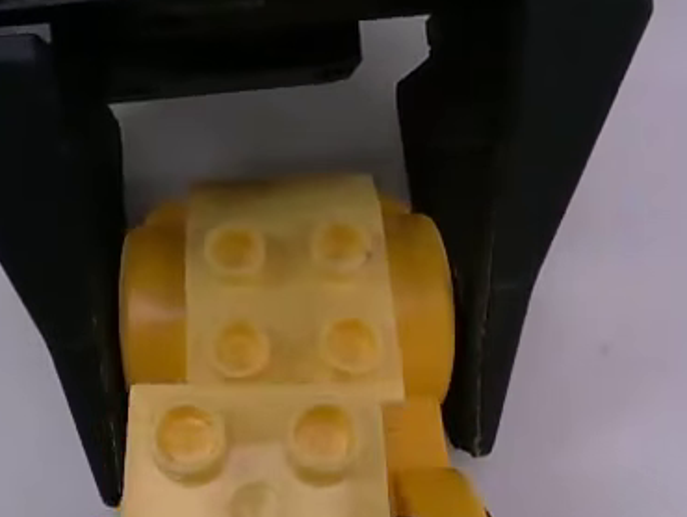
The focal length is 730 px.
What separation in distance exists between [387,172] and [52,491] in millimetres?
99

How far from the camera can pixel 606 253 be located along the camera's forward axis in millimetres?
166

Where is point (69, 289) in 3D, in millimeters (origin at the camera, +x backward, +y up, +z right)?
(-103, -4, -40)

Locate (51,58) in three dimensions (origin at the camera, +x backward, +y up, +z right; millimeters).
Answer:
(-93, 26, -38)

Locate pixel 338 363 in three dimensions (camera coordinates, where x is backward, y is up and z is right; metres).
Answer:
(-0.105, -0.015, -0.001)

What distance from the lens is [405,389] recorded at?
11.6 cm

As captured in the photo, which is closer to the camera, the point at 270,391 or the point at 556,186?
the point at 270,391

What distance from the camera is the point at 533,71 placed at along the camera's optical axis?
0.104 m

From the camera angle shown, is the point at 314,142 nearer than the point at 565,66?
No

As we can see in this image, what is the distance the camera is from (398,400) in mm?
106

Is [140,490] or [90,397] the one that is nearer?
[140,490]

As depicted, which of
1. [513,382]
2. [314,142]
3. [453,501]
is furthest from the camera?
[314,142]

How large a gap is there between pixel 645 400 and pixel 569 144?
6.9cm

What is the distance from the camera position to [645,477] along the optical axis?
14.6cm

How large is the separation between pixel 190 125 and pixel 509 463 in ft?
0.335

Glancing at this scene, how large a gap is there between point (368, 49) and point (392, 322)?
9.7cm

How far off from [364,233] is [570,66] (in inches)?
1.44

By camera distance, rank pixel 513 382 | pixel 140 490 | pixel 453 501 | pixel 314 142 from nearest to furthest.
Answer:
1. pixel 140 490
2. pixel 453 501
3. pixel 513 382
4. pixel 314 142

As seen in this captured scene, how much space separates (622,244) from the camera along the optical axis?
16.8 centimetres

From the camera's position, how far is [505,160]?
0.109 metres

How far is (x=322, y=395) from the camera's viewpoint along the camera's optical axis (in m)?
0.091

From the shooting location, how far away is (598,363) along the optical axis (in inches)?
6.10
